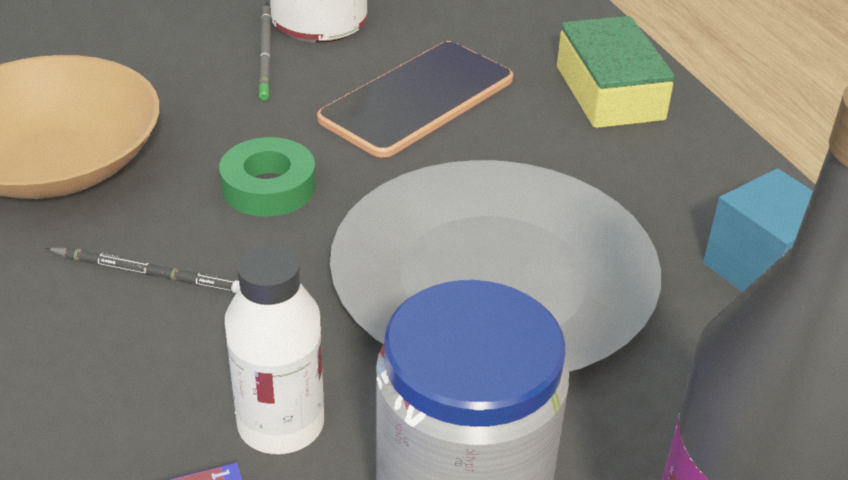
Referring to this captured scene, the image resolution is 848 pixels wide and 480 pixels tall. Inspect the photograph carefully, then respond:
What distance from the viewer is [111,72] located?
32.87 inches

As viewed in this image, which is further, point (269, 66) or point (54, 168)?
point (269, 66)

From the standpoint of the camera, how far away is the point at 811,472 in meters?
0.39

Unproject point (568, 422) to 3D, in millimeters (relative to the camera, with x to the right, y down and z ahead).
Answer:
(80, 101, 638)

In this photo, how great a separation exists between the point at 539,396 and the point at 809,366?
0.420ft

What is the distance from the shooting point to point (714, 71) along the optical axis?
251.0 cm

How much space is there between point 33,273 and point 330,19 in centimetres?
33.1

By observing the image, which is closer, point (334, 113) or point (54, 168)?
point (54, 168)

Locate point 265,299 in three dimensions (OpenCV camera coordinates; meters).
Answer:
(-0.077, 0.029, 0.554)

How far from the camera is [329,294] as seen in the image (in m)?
0.71

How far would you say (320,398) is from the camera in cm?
61.3

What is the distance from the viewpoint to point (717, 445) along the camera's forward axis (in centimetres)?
41.0

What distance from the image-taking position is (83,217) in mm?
762

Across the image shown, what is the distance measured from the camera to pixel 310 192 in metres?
0.78

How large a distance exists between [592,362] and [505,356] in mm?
173

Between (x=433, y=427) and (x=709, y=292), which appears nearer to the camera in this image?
(x=433, y=427)

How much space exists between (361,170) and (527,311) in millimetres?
324

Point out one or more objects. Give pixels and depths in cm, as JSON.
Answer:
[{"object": "bowl", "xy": [69, 123], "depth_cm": 83.6}, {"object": "pen", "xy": [148, 269], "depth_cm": 71.5}]
